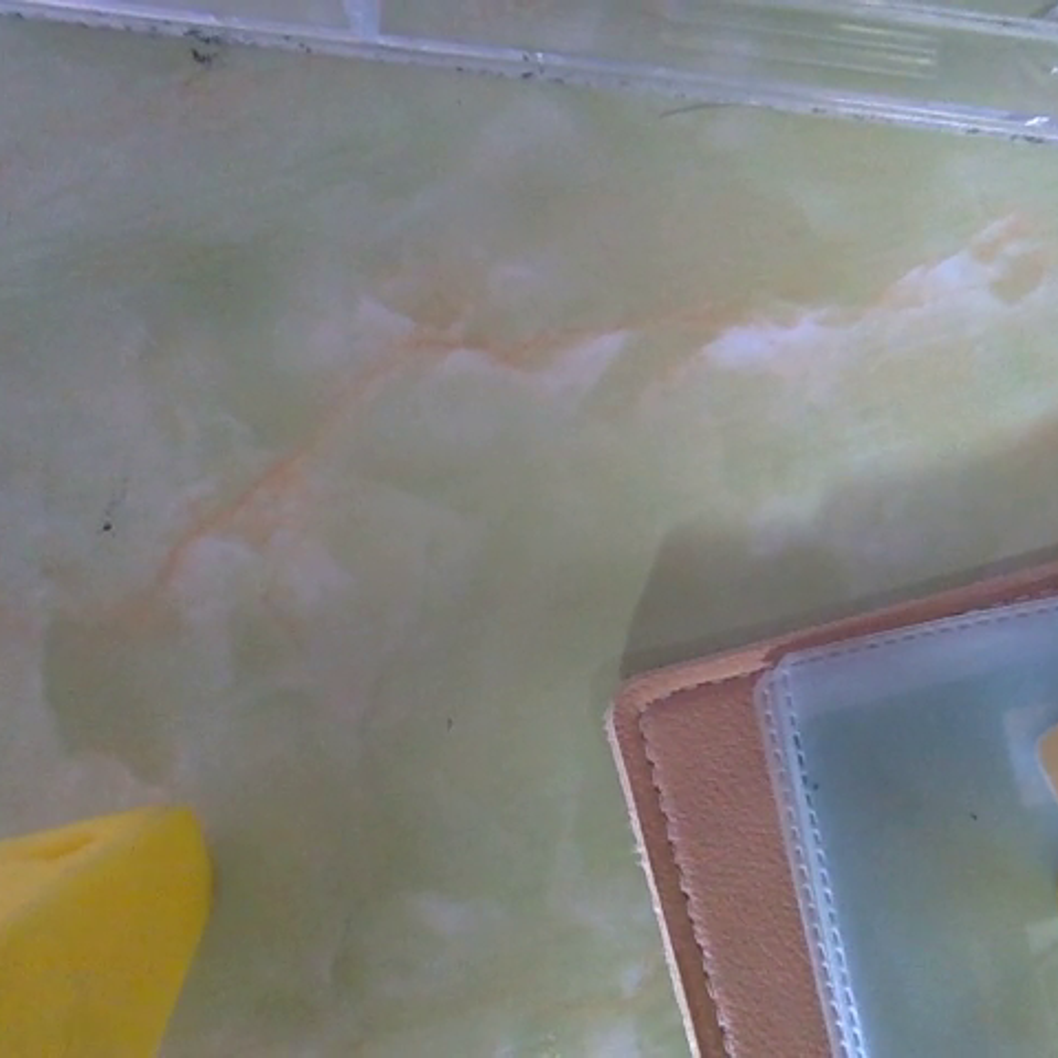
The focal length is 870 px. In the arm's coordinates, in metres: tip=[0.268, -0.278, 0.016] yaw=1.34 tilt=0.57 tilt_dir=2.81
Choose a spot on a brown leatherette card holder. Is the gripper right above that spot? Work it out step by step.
Brown leatherette card holder: pixel (684, 732)
Going straight down, the gripper lands at: (632, 792)
Error right in the image ~ 0.005 m
Error up in the image ~ 0.007 m
Image right, in the arm's axes = (cos(yaw), sin(yaw)) = (cos(1.34), sin(1.34)) = (0.229, 0.973)
Image up, in the arm's axes = (-sin(yaw), cos(yaw)) = (-0.973, 0.229)
Move = error right * image right + error up * image up = 0.005 * (0.229, 0.973) + 0.007 * (-0.973, 0.229) = (-0.006, 0.006) m
Target = tip + move = (0.268, -0.278) + (-0.006, 0.006) = (0.262, -0.272) m
Distance to move = sqrt((-0.006)**2 + 0.006**2) = 0.008 m
Lined up (within 0.02 m)? 0.008 < 0.02, so yes
